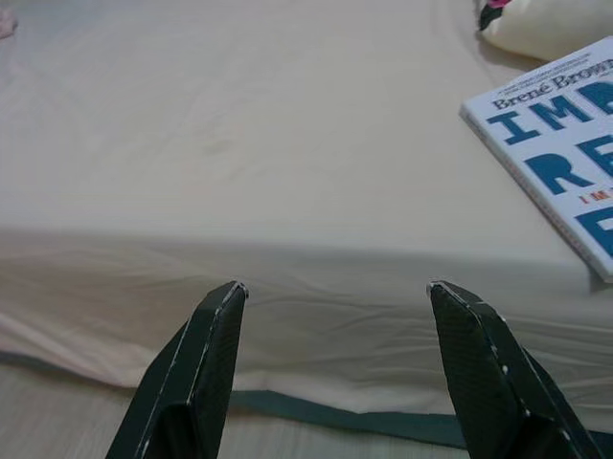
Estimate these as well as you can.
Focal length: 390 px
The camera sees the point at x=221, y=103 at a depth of 0.446 m.
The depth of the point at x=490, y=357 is 0.078 m.
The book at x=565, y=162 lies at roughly 0.276 m from the camera.
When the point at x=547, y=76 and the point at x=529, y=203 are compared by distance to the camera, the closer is the point at x=529, y=203.
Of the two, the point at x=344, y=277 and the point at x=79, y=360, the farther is the point at x=79, y=360.
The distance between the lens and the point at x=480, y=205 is 0.274 m.
